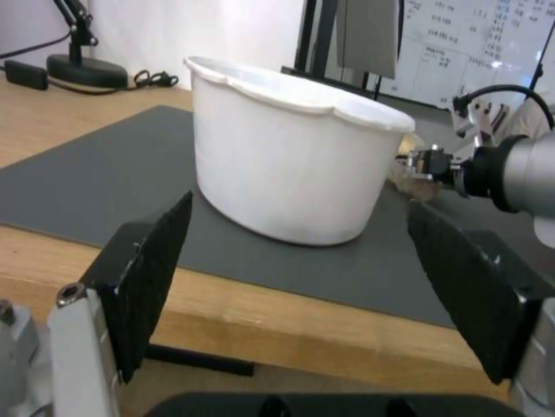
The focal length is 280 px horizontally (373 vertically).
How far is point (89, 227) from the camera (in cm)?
21.7
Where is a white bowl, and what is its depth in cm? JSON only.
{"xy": [288, 157], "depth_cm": 21.0}
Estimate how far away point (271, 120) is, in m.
0.20
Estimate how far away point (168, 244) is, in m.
0.10
